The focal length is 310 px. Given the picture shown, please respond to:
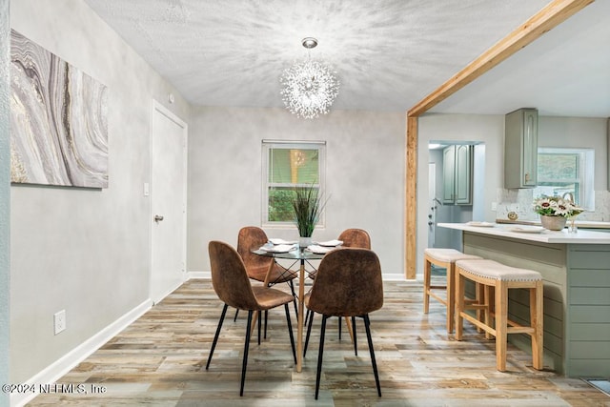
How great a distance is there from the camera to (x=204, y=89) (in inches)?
142

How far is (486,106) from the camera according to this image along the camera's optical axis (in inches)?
162

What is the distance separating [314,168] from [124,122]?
2.46 m

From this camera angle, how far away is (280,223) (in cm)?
437

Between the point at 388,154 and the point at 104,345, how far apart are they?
3818mm

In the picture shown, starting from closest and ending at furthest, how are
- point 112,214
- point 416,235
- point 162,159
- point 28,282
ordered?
1. point 28,282
2. point 112,214
3. point 162,159
4. point 416,235

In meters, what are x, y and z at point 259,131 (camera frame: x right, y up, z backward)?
(-0.63, 1.01, -4.27)

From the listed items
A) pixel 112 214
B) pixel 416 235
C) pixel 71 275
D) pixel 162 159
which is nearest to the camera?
pixel 71 275

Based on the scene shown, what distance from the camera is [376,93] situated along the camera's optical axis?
12.0ft

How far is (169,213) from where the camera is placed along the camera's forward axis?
3.57 meters

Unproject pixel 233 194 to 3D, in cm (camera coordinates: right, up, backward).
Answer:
(-99, 12, -426)

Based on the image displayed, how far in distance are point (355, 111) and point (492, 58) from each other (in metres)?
1.96

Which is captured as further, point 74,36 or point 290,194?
point 290,194

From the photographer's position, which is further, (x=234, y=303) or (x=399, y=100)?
(x=399, y=100)

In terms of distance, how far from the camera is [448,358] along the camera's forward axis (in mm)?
2148

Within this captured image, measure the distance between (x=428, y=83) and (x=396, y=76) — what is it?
430 mm

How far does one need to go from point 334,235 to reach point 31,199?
10.9 ft

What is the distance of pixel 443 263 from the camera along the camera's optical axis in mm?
2646

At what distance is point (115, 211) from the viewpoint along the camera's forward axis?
2.45 meters

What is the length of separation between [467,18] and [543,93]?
88.7 inches

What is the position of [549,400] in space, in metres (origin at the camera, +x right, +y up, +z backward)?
(1.36, -1.10, -1.70)

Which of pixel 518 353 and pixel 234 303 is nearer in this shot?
pixel 234 303

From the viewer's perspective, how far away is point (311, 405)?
1.63 meters
